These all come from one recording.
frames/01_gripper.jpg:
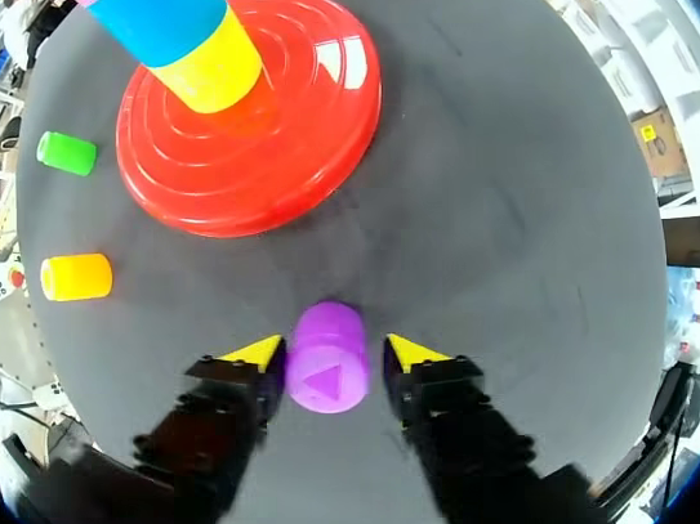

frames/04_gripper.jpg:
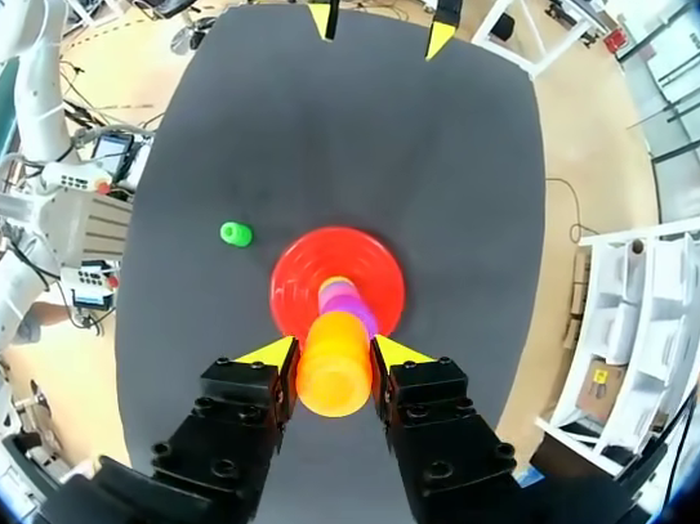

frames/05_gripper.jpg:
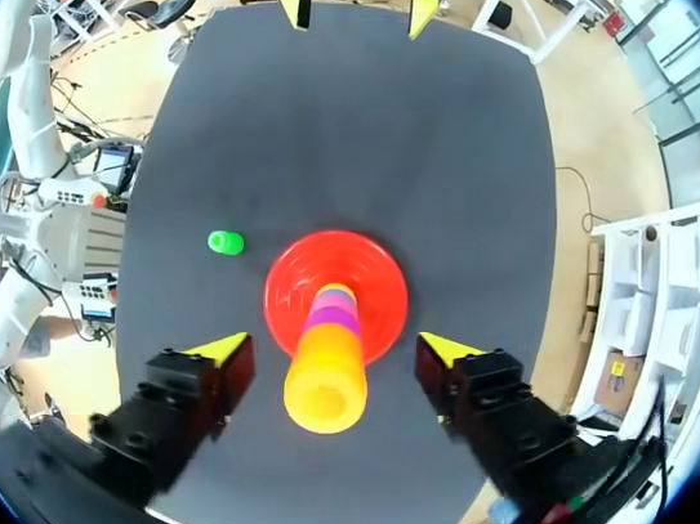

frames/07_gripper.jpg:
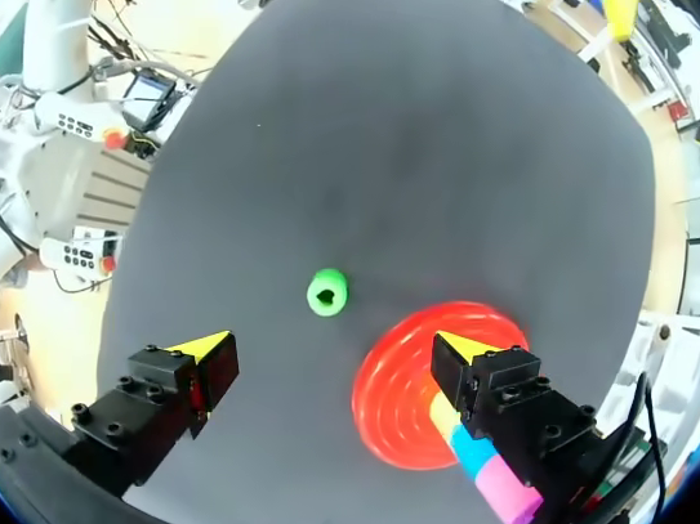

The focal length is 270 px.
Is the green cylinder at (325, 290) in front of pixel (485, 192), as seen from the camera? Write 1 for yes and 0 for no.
1
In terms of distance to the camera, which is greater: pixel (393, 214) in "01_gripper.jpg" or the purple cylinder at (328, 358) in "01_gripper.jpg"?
pixel (393, 214) in "01_gripper.jpg"
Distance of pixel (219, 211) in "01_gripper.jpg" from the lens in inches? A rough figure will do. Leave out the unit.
5
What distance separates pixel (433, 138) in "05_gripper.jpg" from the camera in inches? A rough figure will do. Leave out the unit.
13
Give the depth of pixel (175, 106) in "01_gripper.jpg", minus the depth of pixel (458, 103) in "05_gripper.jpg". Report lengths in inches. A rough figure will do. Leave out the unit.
-9
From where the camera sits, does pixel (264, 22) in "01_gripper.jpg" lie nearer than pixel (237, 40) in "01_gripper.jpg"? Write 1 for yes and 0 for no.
0
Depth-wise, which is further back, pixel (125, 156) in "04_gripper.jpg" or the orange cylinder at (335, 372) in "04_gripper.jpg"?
pixel (125, 156) in "04_gripper.jpg"
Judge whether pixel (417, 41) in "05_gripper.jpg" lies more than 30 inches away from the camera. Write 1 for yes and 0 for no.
0
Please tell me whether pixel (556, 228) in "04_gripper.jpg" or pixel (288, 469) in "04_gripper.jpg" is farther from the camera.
pixel (556, 228) in "04_gripper.jpg"
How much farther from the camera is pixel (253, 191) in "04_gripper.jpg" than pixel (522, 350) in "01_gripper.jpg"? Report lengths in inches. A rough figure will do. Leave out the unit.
8
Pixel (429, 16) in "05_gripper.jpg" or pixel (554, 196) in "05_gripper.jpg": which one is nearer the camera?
pixel (429, 16) in "05_gripper.jpg"
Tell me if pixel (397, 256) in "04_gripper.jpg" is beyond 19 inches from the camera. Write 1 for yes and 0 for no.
0
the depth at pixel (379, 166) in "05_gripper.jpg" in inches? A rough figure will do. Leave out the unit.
13
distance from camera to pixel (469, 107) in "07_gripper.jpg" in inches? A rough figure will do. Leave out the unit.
8
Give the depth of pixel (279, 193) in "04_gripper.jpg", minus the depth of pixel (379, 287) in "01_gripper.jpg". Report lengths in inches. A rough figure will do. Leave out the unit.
8
